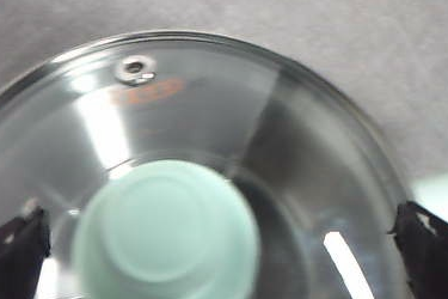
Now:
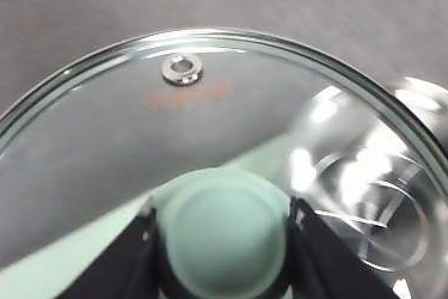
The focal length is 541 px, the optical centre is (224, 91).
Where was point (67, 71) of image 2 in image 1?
moved
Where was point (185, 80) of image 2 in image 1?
moved
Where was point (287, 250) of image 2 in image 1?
on the gripper
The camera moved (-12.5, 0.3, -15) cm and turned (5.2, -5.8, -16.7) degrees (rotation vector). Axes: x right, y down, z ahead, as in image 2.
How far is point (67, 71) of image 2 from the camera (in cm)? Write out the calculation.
Same point in image 1: it moved, so can't triangulate
Estimated depth ≈ 17.4 cm
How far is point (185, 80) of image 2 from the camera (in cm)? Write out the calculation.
Same point in image 1: it moved, so can't triangulate
Estimated depth ≈ 18.4 cm
